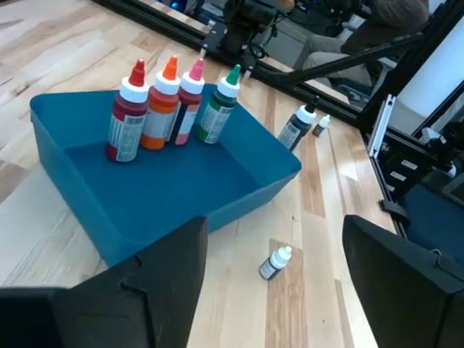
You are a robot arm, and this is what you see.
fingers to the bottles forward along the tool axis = 0.27m
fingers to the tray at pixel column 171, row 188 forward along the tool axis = 0.25m
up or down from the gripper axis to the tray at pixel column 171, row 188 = down
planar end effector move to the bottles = left by 0.11m, up by 0.01m
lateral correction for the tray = left by 0.10m
